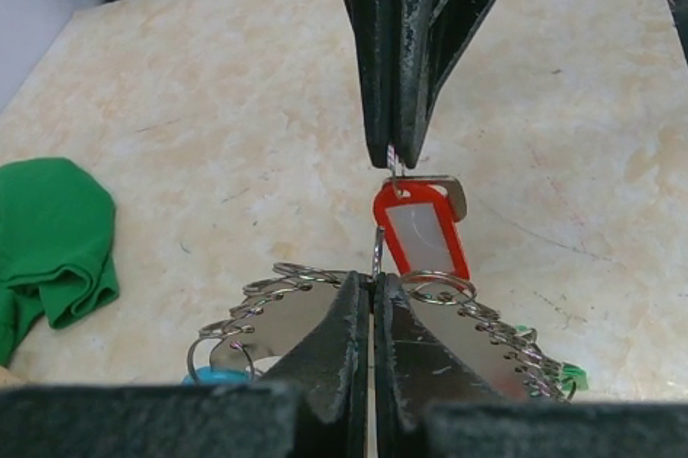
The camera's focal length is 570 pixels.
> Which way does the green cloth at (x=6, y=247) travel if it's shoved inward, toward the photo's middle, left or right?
Right.
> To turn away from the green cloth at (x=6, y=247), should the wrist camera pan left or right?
Right.
